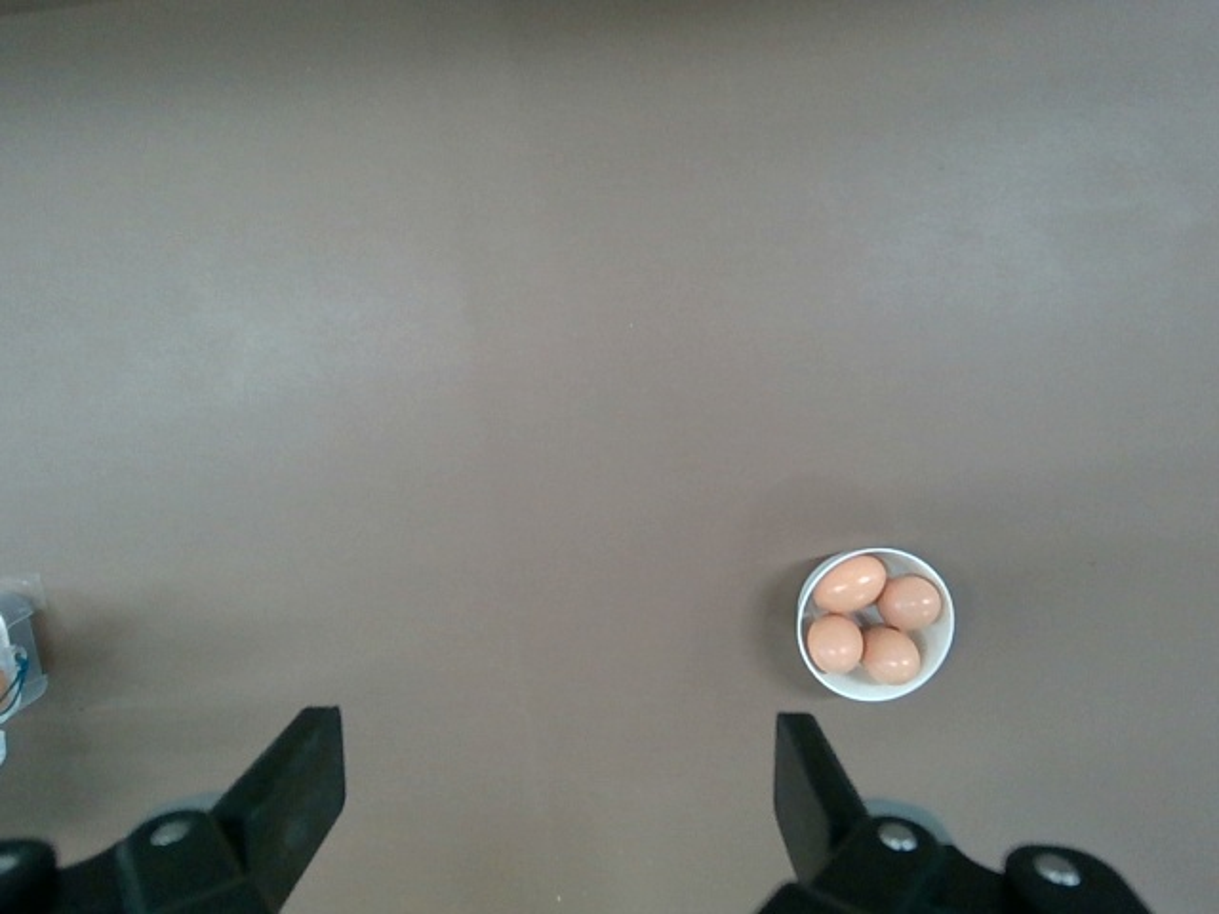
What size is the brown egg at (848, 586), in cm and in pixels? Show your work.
Actual size ≈ 5.8 cm
Opposite edges: (815, 603), (885, 568)
Size in the image = √((885 − 815)² + (603 − 568)²) = 78 px
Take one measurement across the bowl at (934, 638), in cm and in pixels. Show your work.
Actual size ≈ 11.5 cm
Opposite edges: (797, 624), (953, 624)
Size in the image = 953 − 797 = 156 px
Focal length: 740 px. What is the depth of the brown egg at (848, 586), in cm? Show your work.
Depth = focal length × actual size ÷ size in the image = 740 × 5.8 ÷ 78 = 55.0 cm
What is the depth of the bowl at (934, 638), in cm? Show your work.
Depth = focal length × actual size ÷ size in the image = 740 × 11.5 ÷ 156 = 54.6 cm
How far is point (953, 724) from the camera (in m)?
0.599
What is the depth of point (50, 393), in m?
0.575
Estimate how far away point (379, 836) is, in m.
0.613
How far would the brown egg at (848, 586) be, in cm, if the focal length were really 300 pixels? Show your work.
Depth = focal length × actual size ÷ size in the image = 300 × 5.8 ÷ 78 = 22.3 cm
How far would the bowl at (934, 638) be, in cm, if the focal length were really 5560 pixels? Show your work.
Depth = focal length × actual size ÷ size in the image = 5560 × 11.5 ÷ 156 = 409.9 cm
